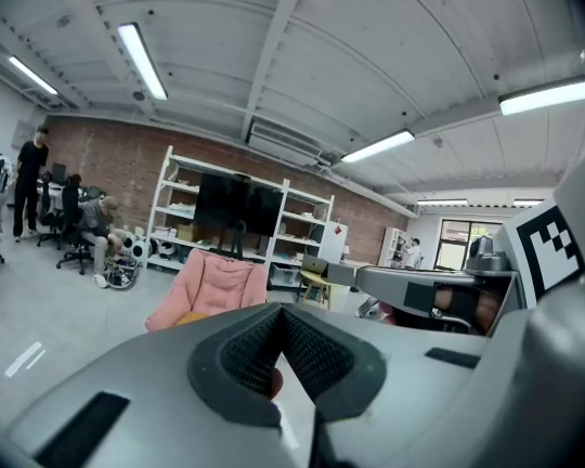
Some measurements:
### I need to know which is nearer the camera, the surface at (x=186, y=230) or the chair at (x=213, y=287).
chair at (x=213, y=287)

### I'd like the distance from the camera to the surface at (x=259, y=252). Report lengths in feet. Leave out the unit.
9.7

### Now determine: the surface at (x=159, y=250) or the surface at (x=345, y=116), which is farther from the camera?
surface at (x=159, y=250)

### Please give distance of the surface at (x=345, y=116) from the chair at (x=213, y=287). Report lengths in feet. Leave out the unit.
8.2

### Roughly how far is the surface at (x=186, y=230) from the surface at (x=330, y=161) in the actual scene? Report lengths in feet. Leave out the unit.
10.1

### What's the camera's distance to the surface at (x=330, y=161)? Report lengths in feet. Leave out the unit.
10.8

